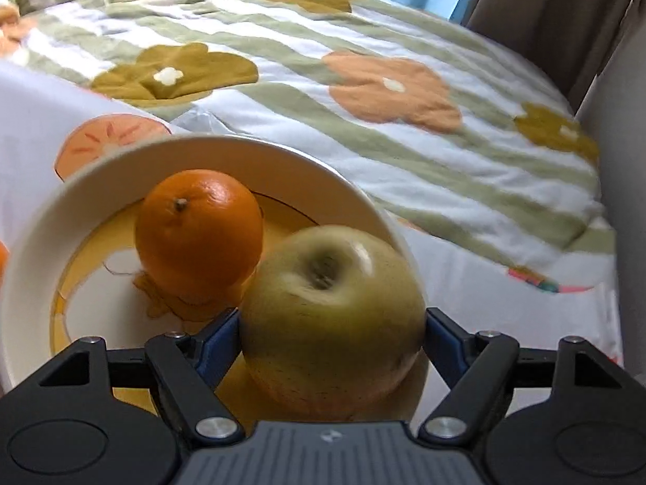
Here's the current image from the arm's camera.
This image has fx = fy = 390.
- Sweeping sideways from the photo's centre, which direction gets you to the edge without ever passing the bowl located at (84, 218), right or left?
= right
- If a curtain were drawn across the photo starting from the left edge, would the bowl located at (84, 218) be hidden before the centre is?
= yes
